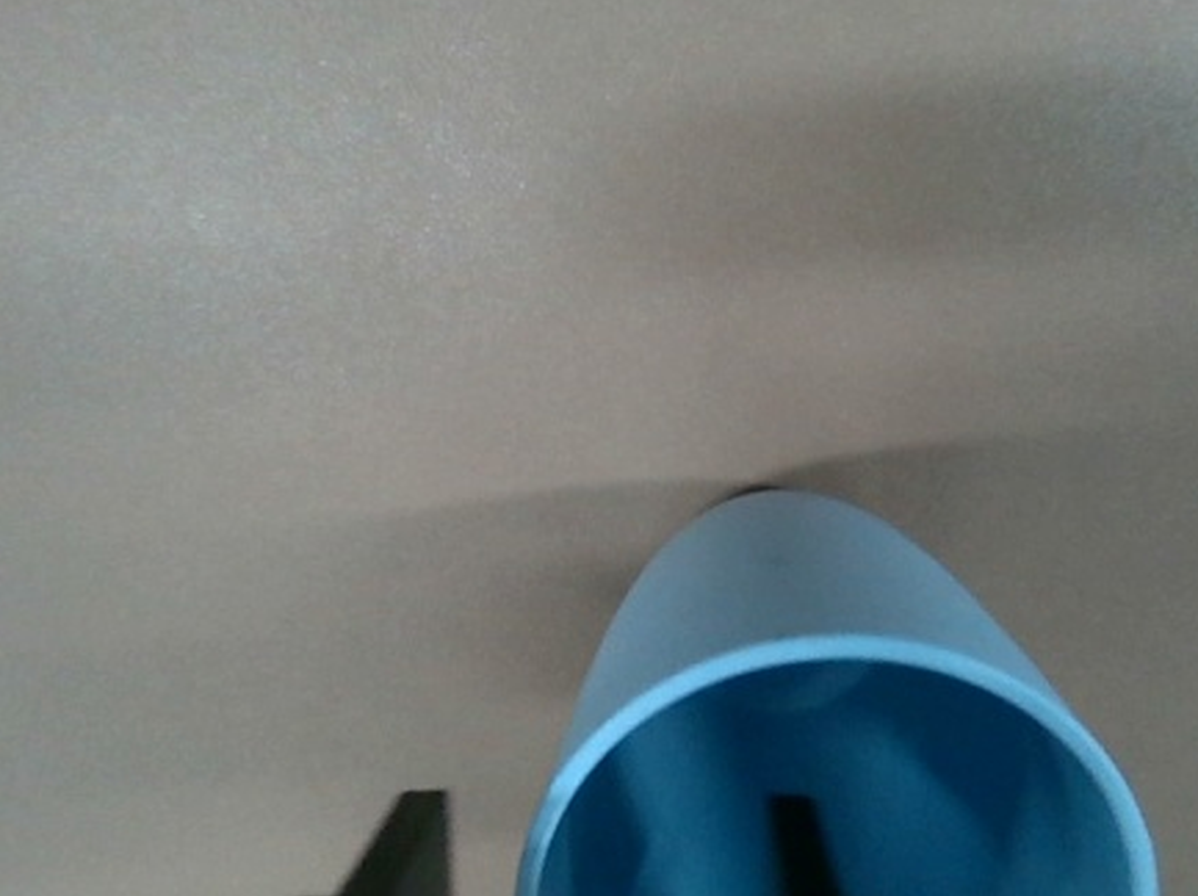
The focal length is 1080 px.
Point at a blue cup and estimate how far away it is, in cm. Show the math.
Pixel: (792, 648)
Opposite edges: (517, 894), (1051, 694)
Size in pixels = sqrt((1051 - 517)^2 + (894 - 694)^2) = 570 px
Real size ≈ 6.3 cm
Depth = focal length * real size / size in pixels = 1080 * 6.3 / 570 = 11.9 cm
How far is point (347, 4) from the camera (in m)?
0.189
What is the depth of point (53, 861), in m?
0.239
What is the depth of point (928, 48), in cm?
18.9
